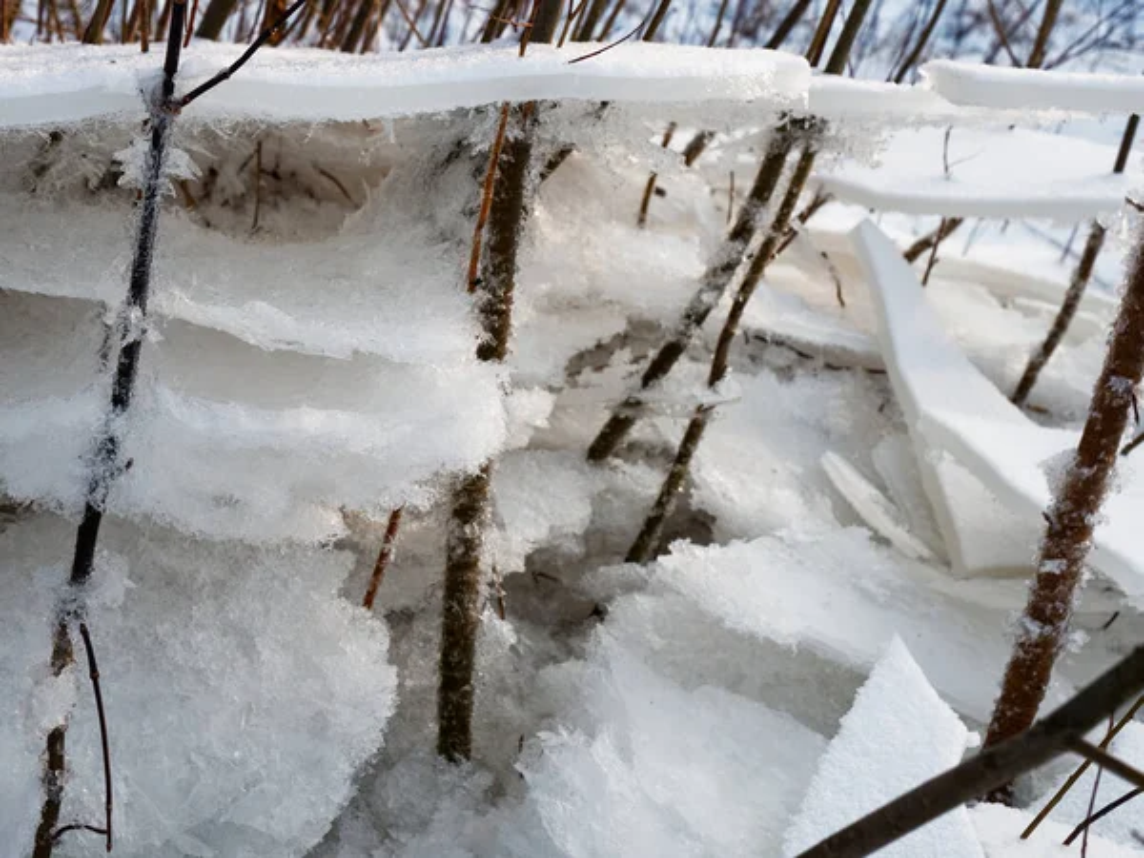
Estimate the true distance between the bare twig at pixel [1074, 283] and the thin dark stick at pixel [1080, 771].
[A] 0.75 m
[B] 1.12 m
A
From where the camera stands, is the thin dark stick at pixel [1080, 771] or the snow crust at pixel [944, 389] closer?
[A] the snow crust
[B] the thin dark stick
B
